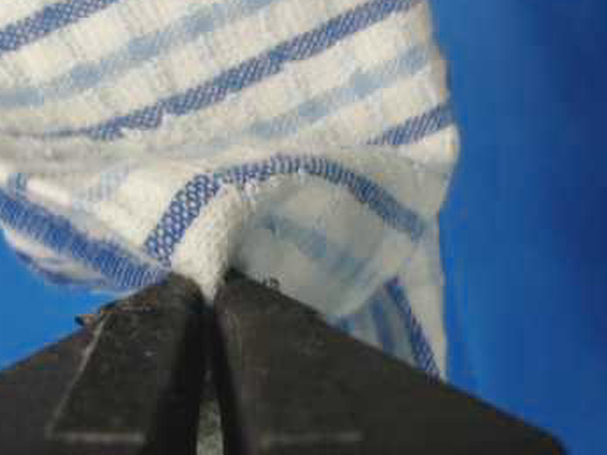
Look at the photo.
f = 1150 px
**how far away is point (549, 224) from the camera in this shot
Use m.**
0.544 m

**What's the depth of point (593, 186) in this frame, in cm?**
55.8 cm

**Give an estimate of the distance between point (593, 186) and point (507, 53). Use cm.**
8.2 cm

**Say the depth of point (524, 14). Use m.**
0.603 m

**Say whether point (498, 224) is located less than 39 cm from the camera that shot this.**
no

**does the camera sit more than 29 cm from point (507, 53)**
yes

